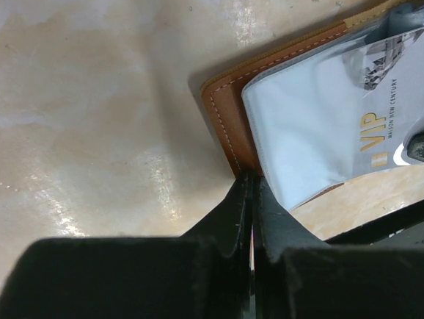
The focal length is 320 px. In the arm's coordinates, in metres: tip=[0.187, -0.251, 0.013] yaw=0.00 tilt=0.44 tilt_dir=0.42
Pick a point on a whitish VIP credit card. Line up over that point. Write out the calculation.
Whitish VIP credit card: pixel (404, 87)
Where the gripper would land: (246, 176)
Gap right in the image: about 0.067 m
Gap up in the image: about 0.042 m
Image right, in the arm's axes = (cos(yaw), sin(yaw)) = (cos(0.00), sin(0.00)) = (1.000, 0.000)
Image up, in the arm's axes = (-sin(yaw), cos(yaw)) = (0.000, 1.000)
Move = gap right * image right + gap up * image up = 0.067 * (1.000, 0.000) + 0.042 * (0.000, 1.000) = (0.067, 0.042) m
Target = tip + move = (0.187, -0.251) + (0.067, 0.042) = (0.254, -0.209) m
Length of the move = sqrt(0.067^2 + 0.042^2) = 0.079 m
Lined up before the move (within 0.02 m)? 0.079 >= 0.02, so no
